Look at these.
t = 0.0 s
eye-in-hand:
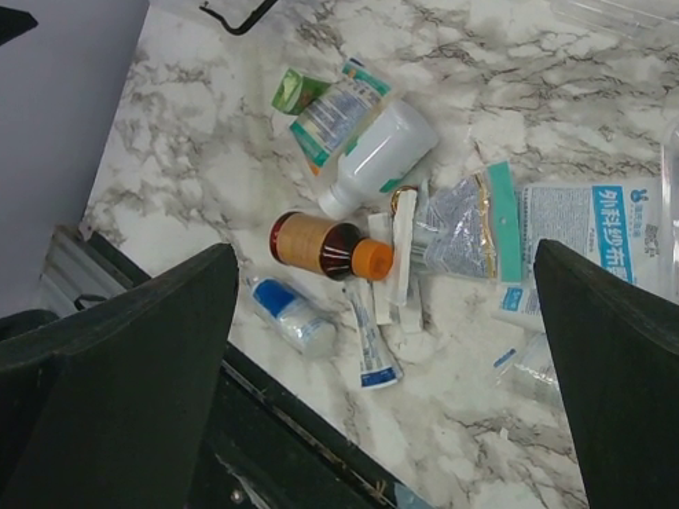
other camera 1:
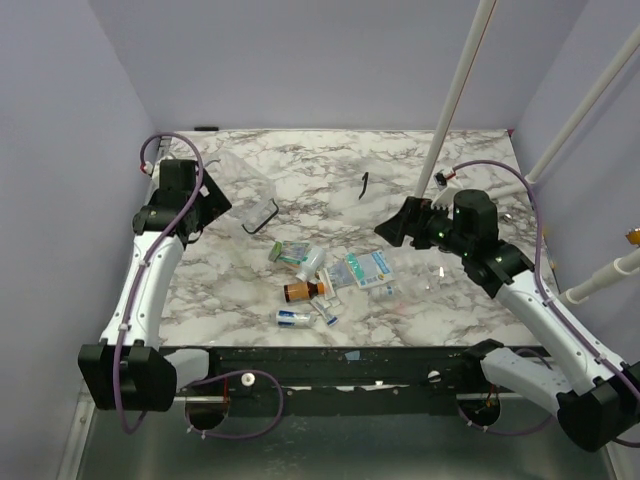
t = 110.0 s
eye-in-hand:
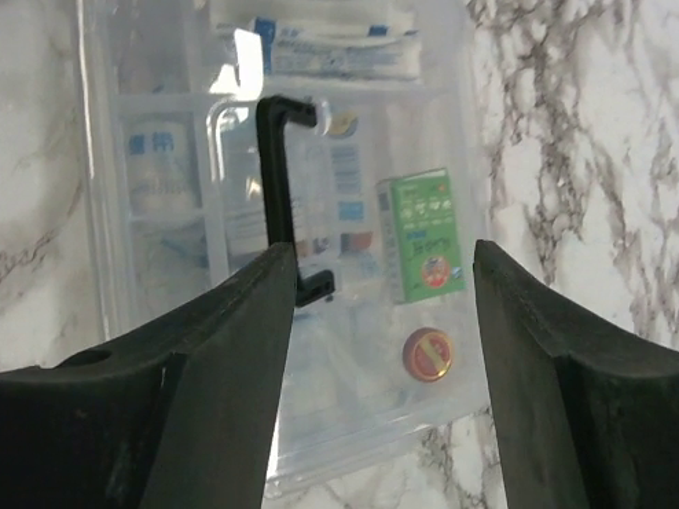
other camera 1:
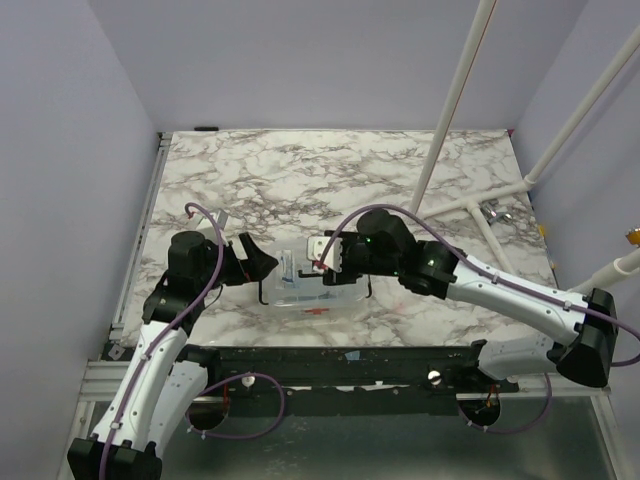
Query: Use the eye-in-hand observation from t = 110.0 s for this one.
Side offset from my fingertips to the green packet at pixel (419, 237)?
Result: Right: 0.013 metres.
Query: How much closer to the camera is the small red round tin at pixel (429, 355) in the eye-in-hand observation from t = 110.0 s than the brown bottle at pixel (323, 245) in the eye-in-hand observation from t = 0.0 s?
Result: 0.148 metres.
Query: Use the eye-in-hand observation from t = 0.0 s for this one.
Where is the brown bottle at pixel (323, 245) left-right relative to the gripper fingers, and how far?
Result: Left: 0.054 metres.
